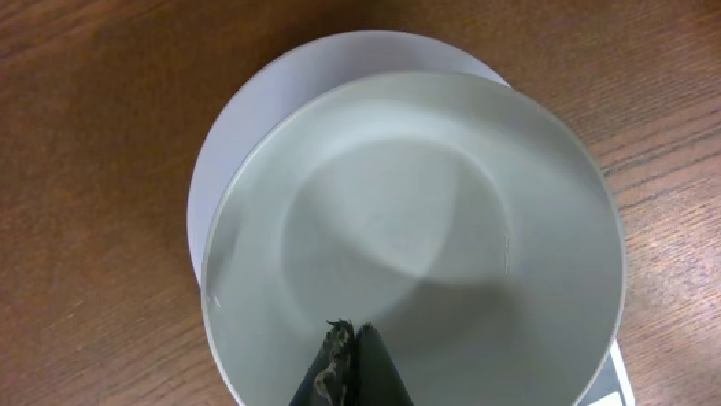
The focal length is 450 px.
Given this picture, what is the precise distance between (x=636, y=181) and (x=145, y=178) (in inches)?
9.11

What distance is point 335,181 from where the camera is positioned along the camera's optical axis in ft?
0.53

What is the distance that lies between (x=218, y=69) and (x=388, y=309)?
0.412 feet

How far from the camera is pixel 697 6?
0.21 m

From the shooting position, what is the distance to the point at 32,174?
19.5 cm

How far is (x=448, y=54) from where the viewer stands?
16.4cm

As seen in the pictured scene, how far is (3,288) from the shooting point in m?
0.20

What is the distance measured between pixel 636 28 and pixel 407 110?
13.8 centimetres

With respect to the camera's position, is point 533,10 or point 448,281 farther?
point 533,10

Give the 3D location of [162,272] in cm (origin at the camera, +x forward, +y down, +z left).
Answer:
(20.4, 3.2, 9.1)

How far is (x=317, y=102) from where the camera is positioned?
0.11 m

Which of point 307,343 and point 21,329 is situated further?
point 21,329

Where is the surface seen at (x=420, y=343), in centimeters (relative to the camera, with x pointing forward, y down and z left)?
(17.1, 5.4, -2.3)

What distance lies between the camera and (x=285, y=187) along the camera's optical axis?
0.507 feet

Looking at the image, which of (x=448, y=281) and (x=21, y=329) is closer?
(x=448, y=281)

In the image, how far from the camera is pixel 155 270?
0.20m

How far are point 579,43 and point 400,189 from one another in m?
0.12

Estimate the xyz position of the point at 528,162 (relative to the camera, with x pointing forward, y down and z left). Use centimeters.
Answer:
(14.9, -1.4, -5.6)

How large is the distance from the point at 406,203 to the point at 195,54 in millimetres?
114

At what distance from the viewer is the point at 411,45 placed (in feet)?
0.53

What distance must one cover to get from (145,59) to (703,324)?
30.1 centimetres
